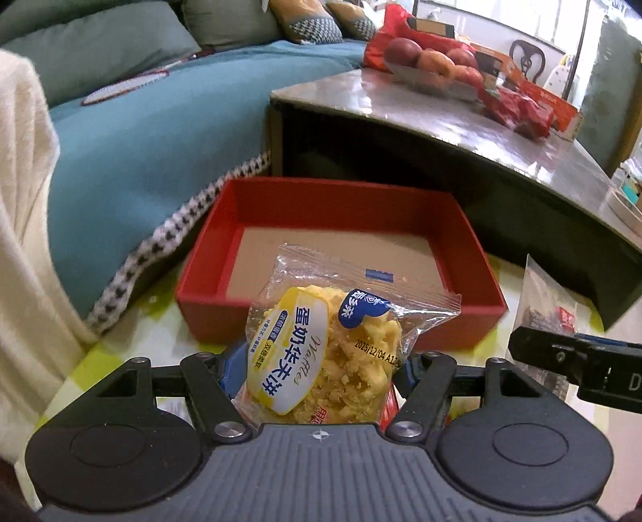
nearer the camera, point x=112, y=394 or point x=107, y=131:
point x=112, y=394
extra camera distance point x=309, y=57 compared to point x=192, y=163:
27 centimetres
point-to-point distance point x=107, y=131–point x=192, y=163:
10 centimetres
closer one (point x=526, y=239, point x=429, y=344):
point x=429, y=344
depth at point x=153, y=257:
22 centimetres
